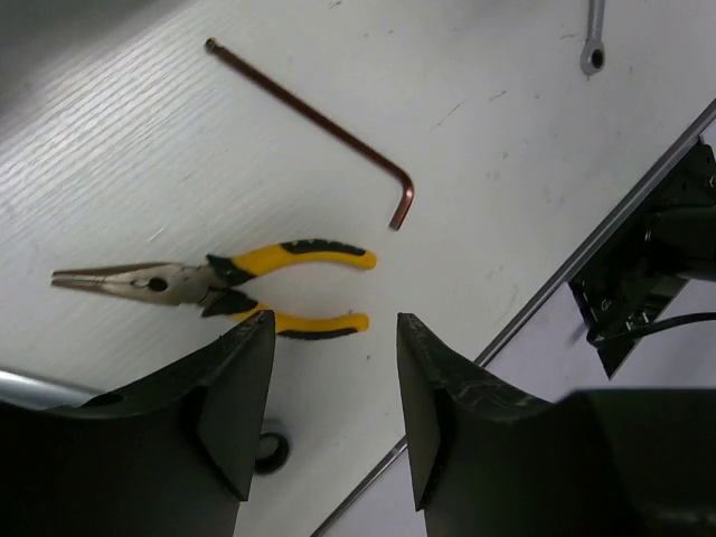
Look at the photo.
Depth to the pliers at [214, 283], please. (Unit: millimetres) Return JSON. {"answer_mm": 227}
